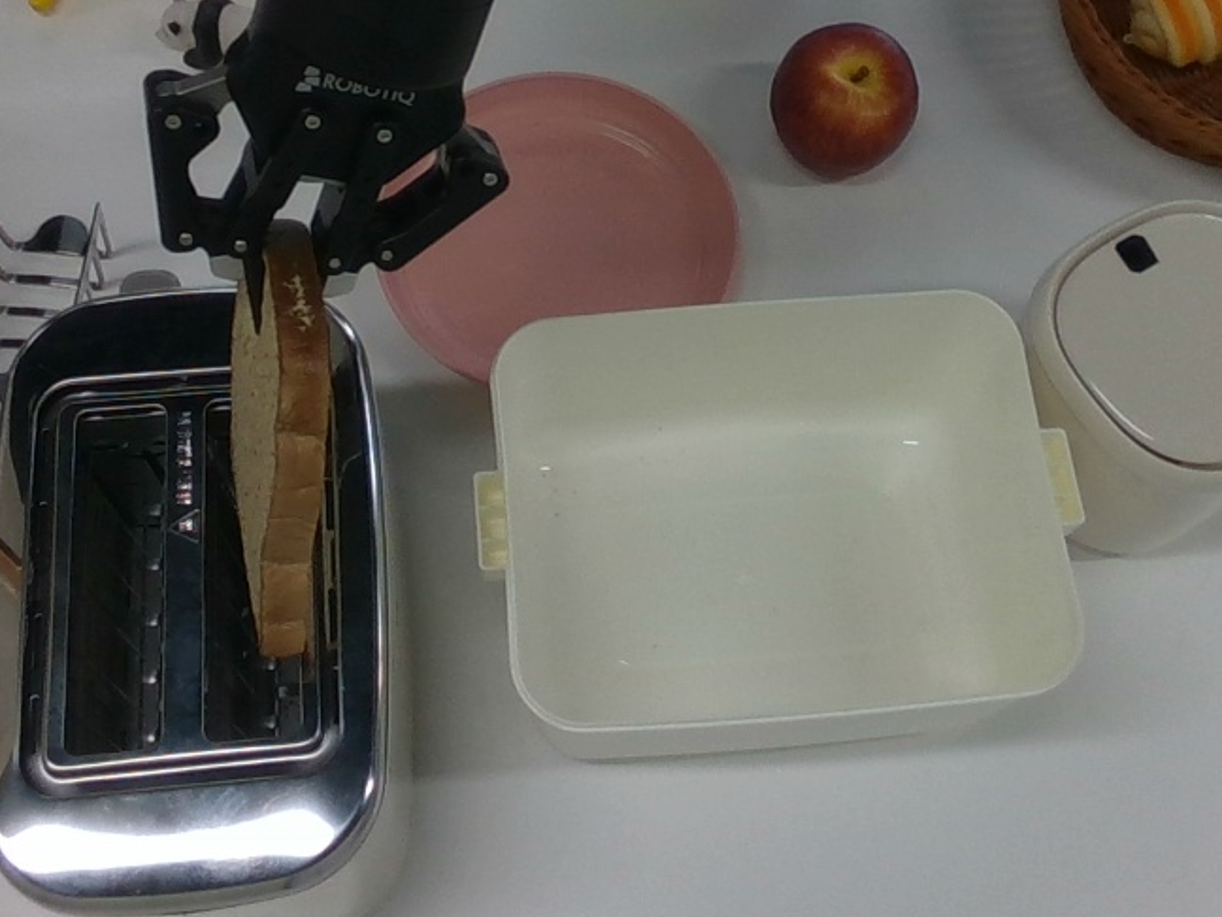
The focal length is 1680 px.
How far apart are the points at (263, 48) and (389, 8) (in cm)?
5.3
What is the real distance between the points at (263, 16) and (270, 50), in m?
0.014
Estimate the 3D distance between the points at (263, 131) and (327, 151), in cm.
2.4
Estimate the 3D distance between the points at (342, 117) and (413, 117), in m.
0.025
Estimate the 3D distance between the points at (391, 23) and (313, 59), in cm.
2.8
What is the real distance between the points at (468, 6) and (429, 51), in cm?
1.9
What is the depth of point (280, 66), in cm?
55.5
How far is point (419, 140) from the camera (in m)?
0.585
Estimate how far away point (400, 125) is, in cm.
57.9
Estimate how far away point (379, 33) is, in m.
0.528
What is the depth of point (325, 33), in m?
0.529
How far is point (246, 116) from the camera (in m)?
0.563
